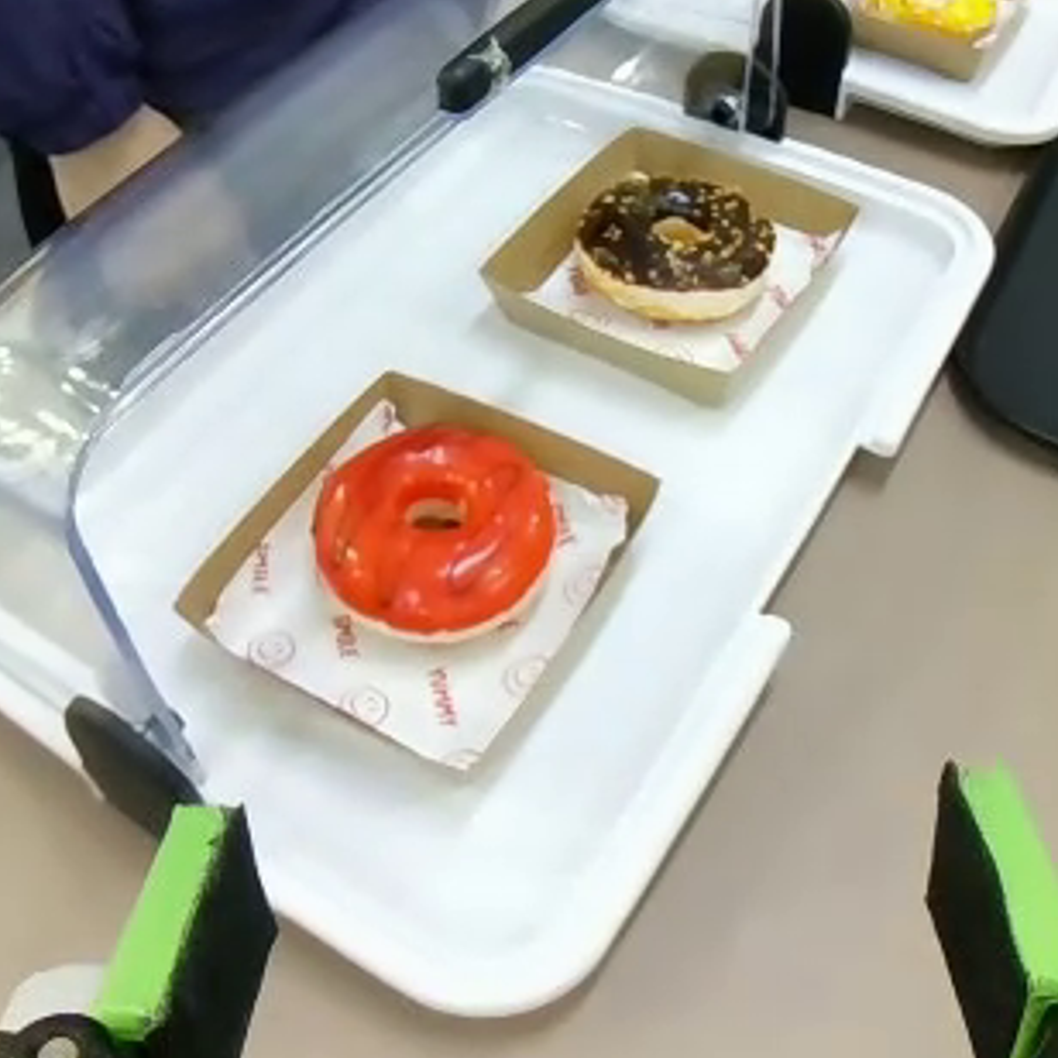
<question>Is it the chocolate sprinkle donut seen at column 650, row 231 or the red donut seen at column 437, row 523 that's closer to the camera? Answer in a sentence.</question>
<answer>It's the red donut.</answer>
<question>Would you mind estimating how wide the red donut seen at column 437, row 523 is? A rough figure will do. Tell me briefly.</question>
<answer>About 9 centimeters, judging by the image.</answer>
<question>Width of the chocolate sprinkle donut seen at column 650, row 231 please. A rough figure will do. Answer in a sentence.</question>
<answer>That'd be about 9 centimeters.</answer>
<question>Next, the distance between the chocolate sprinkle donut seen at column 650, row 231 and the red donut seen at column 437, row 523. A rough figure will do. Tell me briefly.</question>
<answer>19 centimeters or so.</answer>
